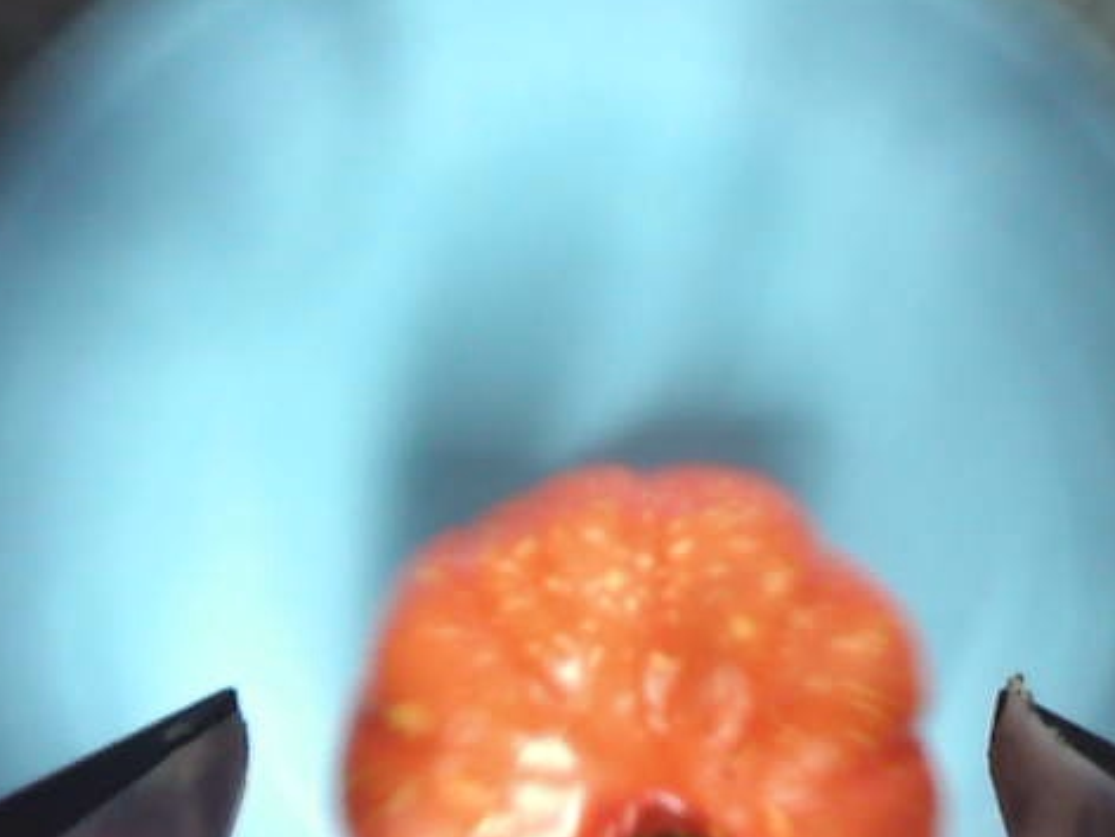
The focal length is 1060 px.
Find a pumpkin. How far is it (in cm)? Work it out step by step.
Pixel: (641, 755)
Opposite edges: (344, 779), (928, 760)
Span in pixels = √((928 - 344)² + (779 - 760)²) = 584 px
Real span ≈ 7.3 cm
Distance from the camera = focal length × real span / span in pixels = 1060 × 7.3 / 584 = 13.2 cm
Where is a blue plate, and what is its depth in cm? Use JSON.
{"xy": [558, 256], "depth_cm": 18.0}
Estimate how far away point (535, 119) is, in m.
0.174
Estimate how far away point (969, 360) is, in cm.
17.7
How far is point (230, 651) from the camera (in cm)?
18.0
